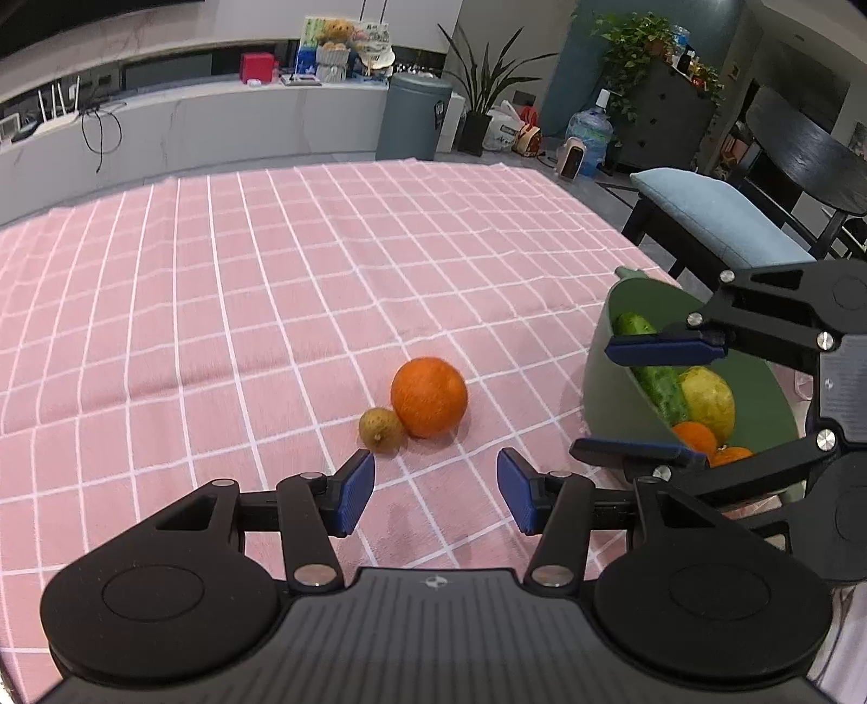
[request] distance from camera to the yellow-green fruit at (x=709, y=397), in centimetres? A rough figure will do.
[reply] 25 cm.
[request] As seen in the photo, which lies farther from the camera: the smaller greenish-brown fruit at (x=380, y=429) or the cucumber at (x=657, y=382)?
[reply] The cucumber.
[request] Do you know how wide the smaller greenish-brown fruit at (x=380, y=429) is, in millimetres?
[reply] 24 mm.
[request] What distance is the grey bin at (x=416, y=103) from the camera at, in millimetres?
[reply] 1313 mm.
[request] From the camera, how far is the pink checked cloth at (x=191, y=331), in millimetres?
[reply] 250 mm.
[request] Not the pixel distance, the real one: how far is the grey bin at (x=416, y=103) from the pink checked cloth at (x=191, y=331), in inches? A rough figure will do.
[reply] 56 in.
